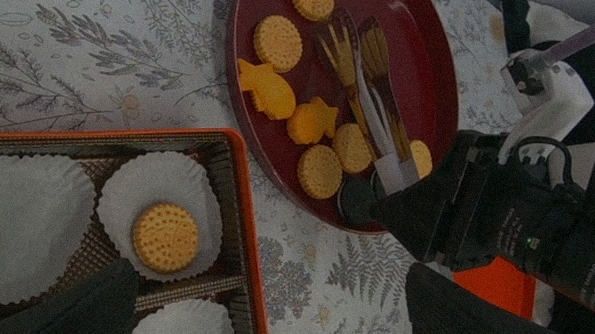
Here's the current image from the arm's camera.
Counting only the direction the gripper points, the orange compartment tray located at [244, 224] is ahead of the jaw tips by 14 centimeters.
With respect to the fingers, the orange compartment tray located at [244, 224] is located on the left.
